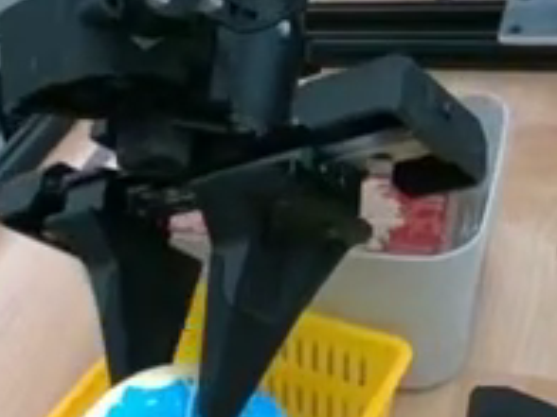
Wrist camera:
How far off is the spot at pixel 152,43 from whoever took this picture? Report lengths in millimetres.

Approximately 266 millimetres.

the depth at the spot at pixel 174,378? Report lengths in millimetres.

The depth is 283 millimetres.

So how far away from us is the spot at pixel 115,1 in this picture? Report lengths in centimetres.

25.8 centimetres, roughly.

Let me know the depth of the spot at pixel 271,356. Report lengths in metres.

Estimated at 0.284 metres.

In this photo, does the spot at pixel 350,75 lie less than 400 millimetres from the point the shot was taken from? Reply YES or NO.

YES.

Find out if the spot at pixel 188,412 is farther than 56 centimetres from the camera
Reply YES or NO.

NO.

